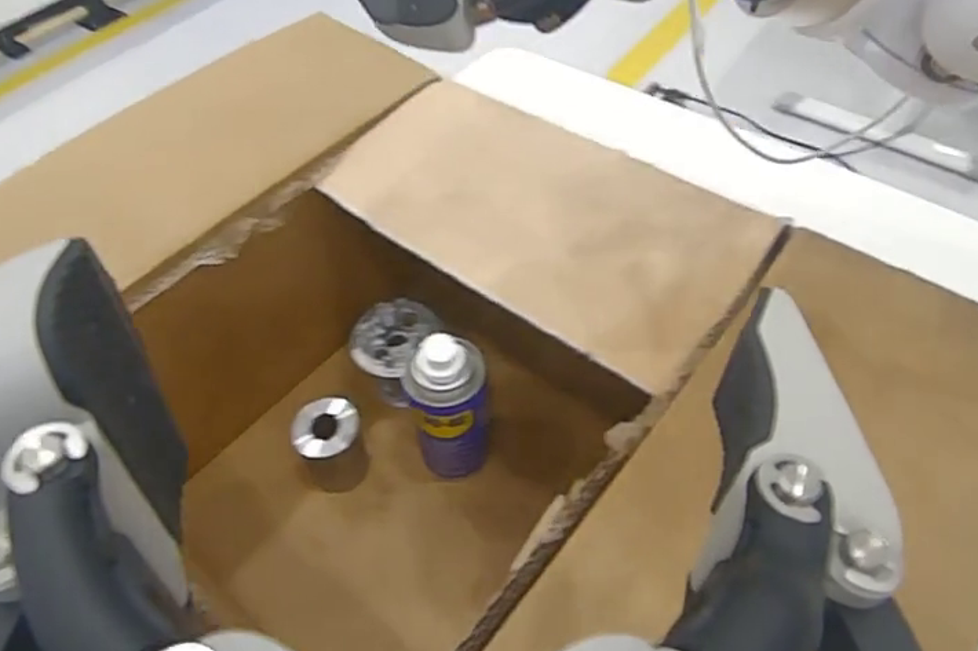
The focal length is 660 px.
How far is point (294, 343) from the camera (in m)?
0.446
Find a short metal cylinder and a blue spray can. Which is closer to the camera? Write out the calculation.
Short metal cylinder: pixel (329, 441), depth ≈ 38.0 cm
Blue spray can: pixel (448, 406), depth ≈ 34.1 cm
Compare the depths: 34.1 < 38.0
Closer: blue spray can
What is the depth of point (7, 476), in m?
0.072
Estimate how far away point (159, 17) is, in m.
2.324
